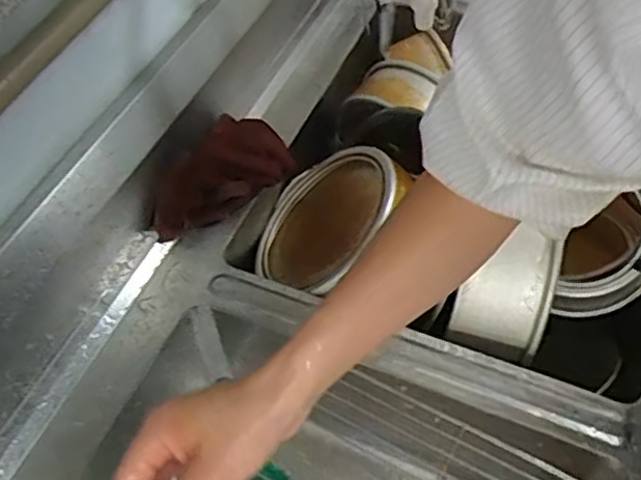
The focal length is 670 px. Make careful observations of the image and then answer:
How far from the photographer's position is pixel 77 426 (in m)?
0.578

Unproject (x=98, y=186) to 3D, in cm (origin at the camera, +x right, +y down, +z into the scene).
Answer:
(-20.3, -4.9, 60.1)

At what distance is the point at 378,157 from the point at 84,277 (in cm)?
31.9

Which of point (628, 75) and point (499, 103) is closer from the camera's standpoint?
point (628, 75)

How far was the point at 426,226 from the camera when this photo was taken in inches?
17.73

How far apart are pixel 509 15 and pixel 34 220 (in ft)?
1.336

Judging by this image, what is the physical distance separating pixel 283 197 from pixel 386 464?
0.318 meters

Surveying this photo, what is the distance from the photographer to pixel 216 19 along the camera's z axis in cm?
72.1

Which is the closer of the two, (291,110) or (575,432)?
(575,432)

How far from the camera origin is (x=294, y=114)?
79.6 cm

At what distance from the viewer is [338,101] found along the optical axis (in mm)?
879

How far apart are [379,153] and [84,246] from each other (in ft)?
1.019

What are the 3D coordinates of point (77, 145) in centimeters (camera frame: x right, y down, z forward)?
(-22.0, -8.5, 59.3)

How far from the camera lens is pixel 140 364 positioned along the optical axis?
61.5cm

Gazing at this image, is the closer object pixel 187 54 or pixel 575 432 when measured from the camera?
pixel 575 432

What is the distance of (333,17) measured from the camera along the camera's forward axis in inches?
36.35

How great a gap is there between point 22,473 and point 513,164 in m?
0.455

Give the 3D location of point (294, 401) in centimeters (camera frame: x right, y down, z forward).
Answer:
(-1.6, 9.9, 41.4)

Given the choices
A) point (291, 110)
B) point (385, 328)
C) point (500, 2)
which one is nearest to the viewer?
point (500, 2)

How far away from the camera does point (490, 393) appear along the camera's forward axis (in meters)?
0.588

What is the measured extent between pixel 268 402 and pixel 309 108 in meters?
0.475

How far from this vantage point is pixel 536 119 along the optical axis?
36.0cm

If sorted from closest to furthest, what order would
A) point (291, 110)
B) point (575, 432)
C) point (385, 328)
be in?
point (385, 328) < point (575, 432) < point (291, 110)
